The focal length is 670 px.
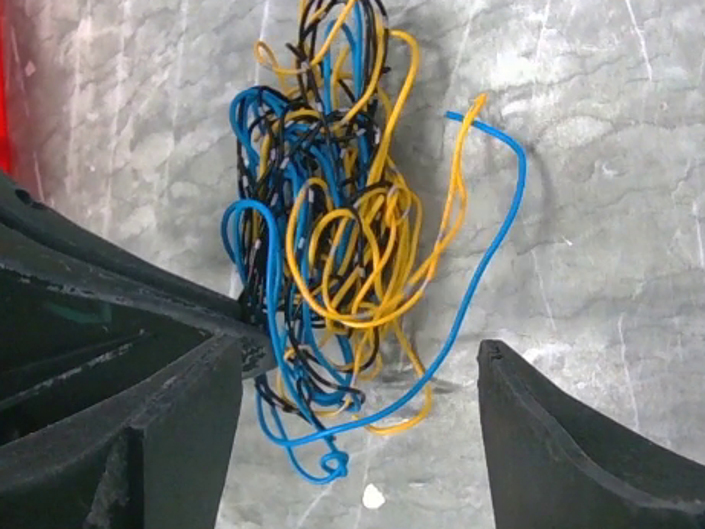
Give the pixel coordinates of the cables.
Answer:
(334, 242)

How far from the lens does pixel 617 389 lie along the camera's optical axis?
0.178m

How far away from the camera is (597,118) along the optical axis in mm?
170

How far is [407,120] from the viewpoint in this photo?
20.2 centimetres

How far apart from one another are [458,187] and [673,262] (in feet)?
0.207

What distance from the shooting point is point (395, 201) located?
188 mm

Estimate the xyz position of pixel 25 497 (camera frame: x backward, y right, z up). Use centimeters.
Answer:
(-6.2, -3.0, -2.2)

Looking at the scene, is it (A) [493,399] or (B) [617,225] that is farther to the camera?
(B) [617,225]

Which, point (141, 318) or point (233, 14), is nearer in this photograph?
point (141, 318)

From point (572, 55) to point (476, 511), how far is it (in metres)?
0.141

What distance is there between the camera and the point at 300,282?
0.613 ft

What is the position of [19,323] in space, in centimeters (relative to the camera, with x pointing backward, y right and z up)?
(-17.2, -8.5, -1.5)

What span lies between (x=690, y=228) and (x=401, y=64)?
0.094 meters

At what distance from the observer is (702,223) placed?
6.27 inches

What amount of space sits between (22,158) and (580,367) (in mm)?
278

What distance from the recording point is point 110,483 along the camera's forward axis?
3.15 inches

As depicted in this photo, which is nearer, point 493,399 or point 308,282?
point 493,399

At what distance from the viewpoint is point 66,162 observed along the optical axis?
1.008 feet
